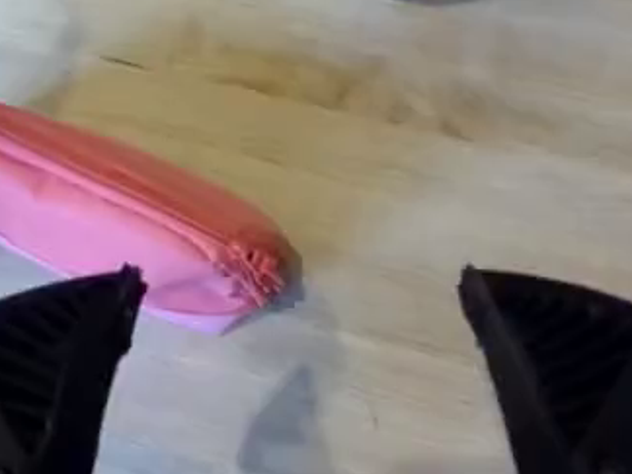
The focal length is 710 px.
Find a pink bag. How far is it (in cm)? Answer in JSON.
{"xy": [73, 197], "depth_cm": 36.0}
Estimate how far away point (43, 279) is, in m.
0.443
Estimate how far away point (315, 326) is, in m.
0.424
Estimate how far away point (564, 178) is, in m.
0.441
